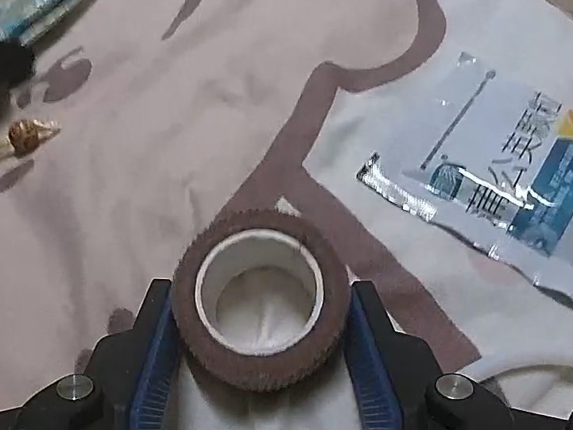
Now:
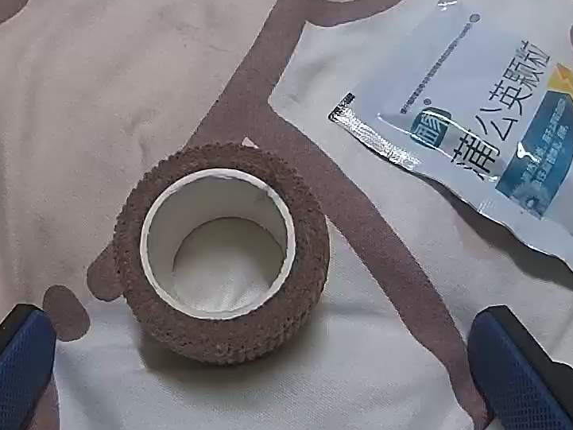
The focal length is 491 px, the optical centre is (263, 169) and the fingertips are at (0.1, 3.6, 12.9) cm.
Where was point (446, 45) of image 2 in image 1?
[463, 103]
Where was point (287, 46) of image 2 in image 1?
[320, 113]
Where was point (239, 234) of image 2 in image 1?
[275, 282]
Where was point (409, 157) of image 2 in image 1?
[427, 209]
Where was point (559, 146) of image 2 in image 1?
[567, 190]
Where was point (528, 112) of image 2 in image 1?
[537, 160]
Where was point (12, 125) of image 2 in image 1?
[79, 186]
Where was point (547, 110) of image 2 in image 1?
[557, 156]
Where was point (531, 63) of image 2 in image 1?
[542, 114]
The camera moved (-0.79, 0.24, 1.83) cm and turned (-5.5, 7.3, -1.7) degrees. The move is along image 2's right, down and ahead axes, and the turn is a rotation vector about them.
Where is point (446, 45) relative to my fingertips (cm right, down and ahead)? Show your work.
In image 1: (463, 103)
Lens distortion: noticeable, but triangulation still works here
Corrected for the turn = (463, 103) rotated by (5.5, -7.3, 1.7) degrees = (398, 63)
Disparity in x = 398 - 446 = -48 px
Pixels from centre = 398 - 263 = 135 px
Depth = (focal length * move right - pixels from centre * move ahead) / disparity = (491 * (-0.79) - 135 * 1.83) / (-48) = (-387.89 - 247.05) / (-48) = -634.94 / (-48) = 13.2 cm
Right of the camera ~ 5.3 cm
Down from the camera ~ -3.6 cm
From the fingertips = (right, down, depth) - fingertips = (5.3, -3.6, 13.2) - (0.1, 3.6, 12.9) = (5.2, -7.2, 0.3) cm
If I closed now, would that point be between the fingertips? no
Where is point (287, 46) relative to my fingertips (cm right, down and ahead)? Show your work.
In image 1: (320, 113)
Lens distortion: small
Corrected for the turn = (320, 113) rotated by (5.5, -7.3, 1.7) degrees = (260, 66)
Disparity in x = 260 - 287 = -27 px
Pixels from centre = 260 - 263 = -3 px
Depth = (focal length * move right - pixels from centre * move ahead) / disparity = (491 * (-0.79) - (-3) * 1.83) / (-27) = (-387.89 - (-5.49)) / (-27) = -382.4 / (-27) = 14.2 cm
Right of the camera = (x - centre x) * depth / focal length = (287 - 263) * 14.2 / 491 = 0.7 cm
Down from the camera = (y - centre y) * depth / focal length = (46 - 169) * 14.2 / 491 = -3.6 cm
From the fingertips = (right, down, depth) - fingertips = (0.7, -3.6, 14.2) - (0.1, 3.6, 12.9) = (0.6, -7.2, 1.3) cm
If I closed now, would that point be between the fingertips? no
